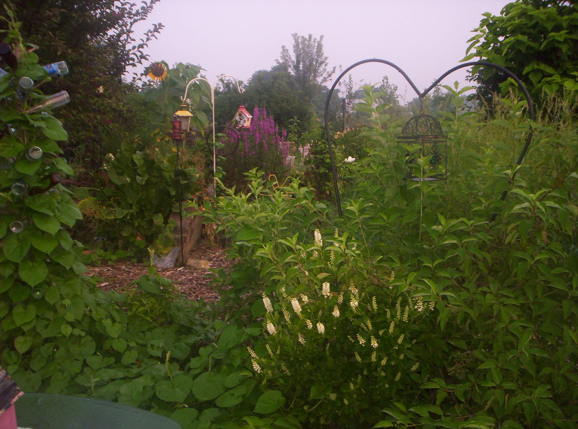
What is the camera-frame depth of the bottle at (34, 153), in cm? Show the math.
Opposite edges: (25, 153), (43, 153)
True span parallel to the image plane ≈ 9.0 cm
Apparent span = 43 − 25 = 18 px
Focal length ≈ 620 px
Distance = focal length × true span ÷ apparent span = 620 × 9.0 ÷ 18 = 310.0 cm
